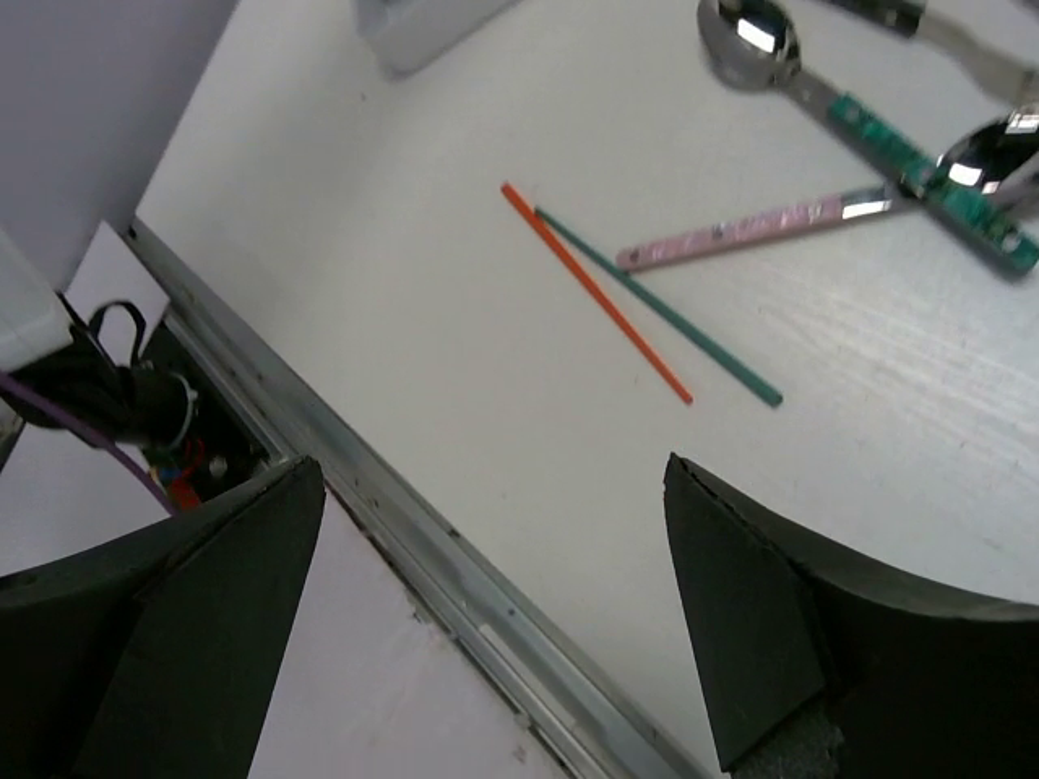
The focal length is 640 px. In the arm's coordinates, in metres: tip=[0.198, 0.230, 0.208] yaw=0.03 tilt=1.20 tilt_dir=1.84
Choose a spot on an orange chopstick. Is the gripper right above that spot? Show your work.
Orange chopstick: pixel (510, 193)
Spot straight below the gripper: (709, 517)
Offset right in the image: about -0.112 m
Offset up in the image: about 0.206 m
Image right, in the arm's axes = (cos(yaw), sin(yaw)) = (cos(0.03), sin(0.03)) = (1.000, 0.030)
Image up, in the arm's axes = (-sin(yaw), cos(yaw)) = (-0.030, 1.000)
Move = offset right * image right + offset up * image up = -0.112 * (1.000, 0.030) + 0.206 * (-0.030, 1.000) = (-0.118, 0.203) m
Target = tip + move = (0.198, 0.230) + (-0.118, 0.203) = (0.080, 0.433) m
Length of the move = sqrt((-0.118)^2 + 0.203^2) = 0.235 m
Lined up (within 0.02 m)? 0.235 >= 0.02, so no
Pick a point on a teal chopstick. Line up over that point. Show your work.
Teal chopstick: pixel (669, 315)
Spot straight below the gripper: (709, 517)
Offset right in the image: about -0.014 m
Offset up in the image: about 0.105 m
Image right, in the arm's axes = (cos(yaw), sin(yaw)) = (cos(0.03), sin(0.03)) = (1.000, 0.030)
Image up, in the arm's axes = (-sin(yaw), cos(yaw)) = (-0.030, 1.000)
Move = offset right * image right + offset up * image up = -0.014 * (1.000, 0.030) + 0.105 * (-0.030, 1.000) = (-0.017, 0.105) m
Target = tip + move = (0.198, 0.230) + (-0.017, 0.105) = (0.181, 0.335) m
Length of the move = sqrt((-0.017)^2 + 0.105^2) = 0.106 m
Already lined up (within 0.02 m)? 0.106 >= 0.02, so no
